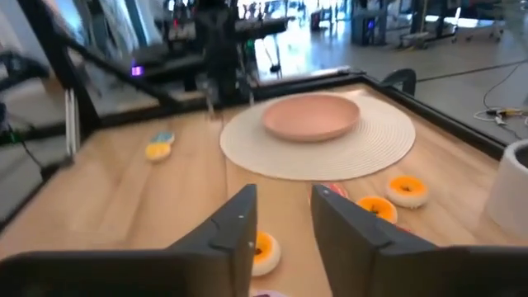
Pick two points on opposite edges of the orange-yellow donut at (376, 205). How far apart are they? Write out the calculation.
True size ≈ 4.2 cm
Edge pixels: (362, 198), (397, 215)
Size in pixels = √((397 - 362)² + (215 - 198)²) = 39 px
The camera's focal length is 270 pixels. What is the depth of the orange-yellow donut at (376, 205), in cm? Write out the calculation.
Distance from the camera = focal length × true size / size in pixels = 270 × 4.2 / 39 = 29.1 cm
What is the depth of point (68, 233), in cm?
36.9
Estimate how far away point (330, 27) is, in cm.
479.8
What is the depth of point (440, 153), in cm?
41.2
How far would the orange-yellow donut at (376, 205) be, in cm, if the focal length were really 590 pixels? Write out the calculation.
Distance from the camera = focal length × true size / size in pixels = 590 × 4.2 / 39 = 63.5 cm
